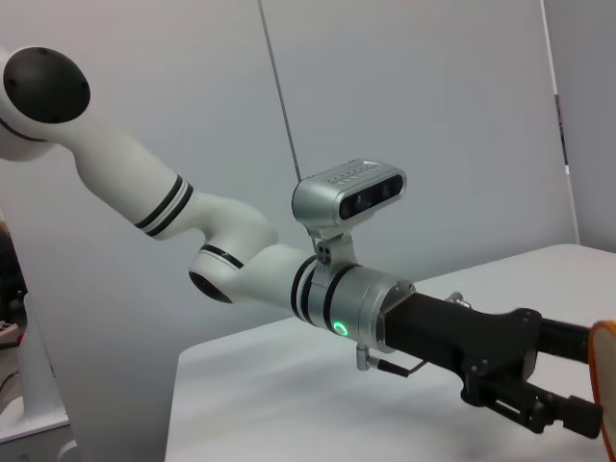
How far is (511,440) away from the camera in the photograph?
480 millimetres

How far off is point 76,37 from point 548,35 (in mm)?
659

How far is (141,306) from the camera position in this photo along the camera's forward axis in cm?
84.9

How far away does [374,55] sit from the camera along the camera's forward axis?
835 mm

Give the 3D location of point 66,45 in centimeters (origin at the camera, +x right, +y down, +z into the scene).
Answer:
(-32.6, -24.6, 77.6)

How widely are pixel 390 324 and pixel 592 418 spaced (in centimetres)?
15.3

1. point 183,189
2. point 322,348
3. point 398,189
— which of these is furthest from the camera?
point 322,348

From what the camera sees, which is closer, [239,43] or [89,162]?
[89,162]

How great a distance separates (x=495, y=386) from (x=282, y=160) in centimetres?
51.9

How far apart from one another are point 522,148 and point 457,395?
471 mm

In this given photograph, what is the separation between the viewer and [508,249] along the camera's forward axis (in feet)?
3.03

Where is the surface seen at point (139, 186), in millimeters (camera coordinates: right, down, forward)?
(-168, -44, 560)

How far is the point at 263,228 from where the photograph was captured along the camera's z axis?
0.61 meters

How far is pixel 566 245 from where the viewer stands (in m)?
0.92

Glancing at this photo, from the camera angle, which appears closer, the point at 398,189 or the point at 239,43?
the point at 398,189

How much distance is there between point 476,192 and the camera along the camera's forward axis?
0.90 meters

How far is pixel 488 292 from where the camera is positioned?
0.80 meters
